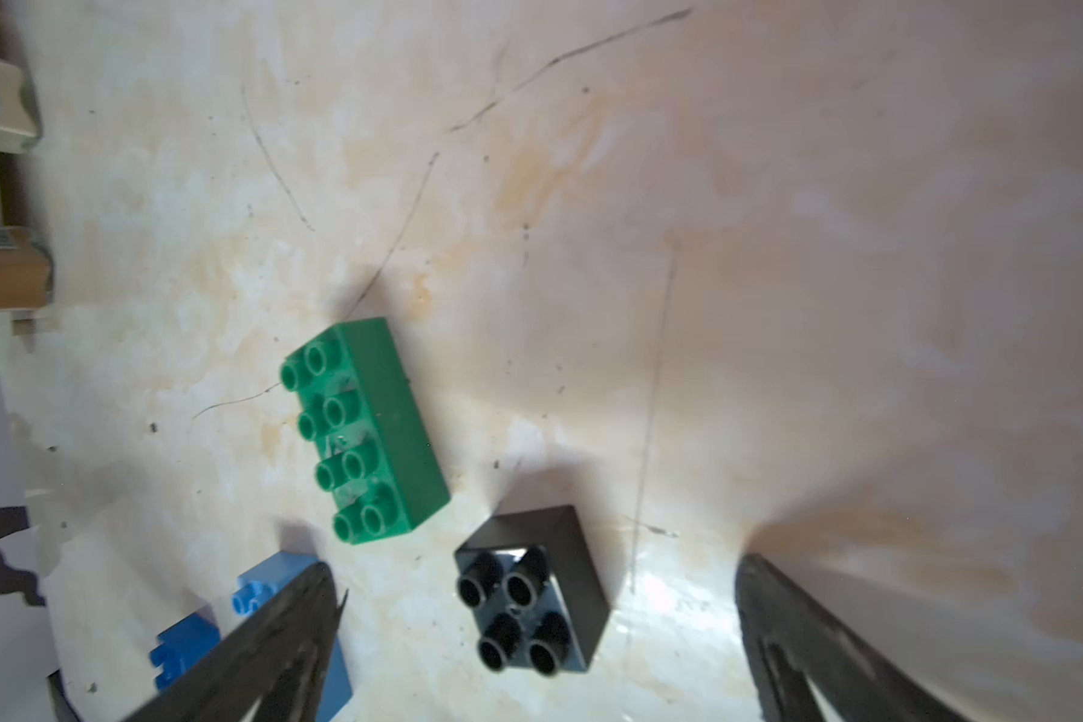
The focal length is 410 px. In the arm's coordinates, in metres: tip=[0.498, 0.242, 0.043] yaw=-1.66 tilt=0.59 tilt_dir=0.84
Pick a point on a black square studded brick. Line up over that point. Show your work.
Black square studded brick: at (534, 603)
Going straight down, the gripper lands at: (547, 571)
Error right in the image ≈ -0.001 m
Error up in the image ≈ -0.007 m
Image right, in the arm's axes = (cos(yaw), sin(yaw)) = (cos(-1.66), sin(-1.66)) = (-0.089, -0.996)
Image up, in the arm's axes = (-sin(yaw), cos(yaw)) = (0.996, -0.089)
Move = error right × image right + error up × image up = -0.001 × (-0.089, -0.996) + (-0.007) × (0.996, -0.089) = (-0.007, 0.002) m
Target = tip + move = (0.498, 0.242) + (-0.007, 0.002) = (0.491, 0.244) m
Length of the move = √((-0.007)² + 0.002²) = 0.007 m
Already lined up (within 0.02 m)? 0.007 < 0.02, so yes
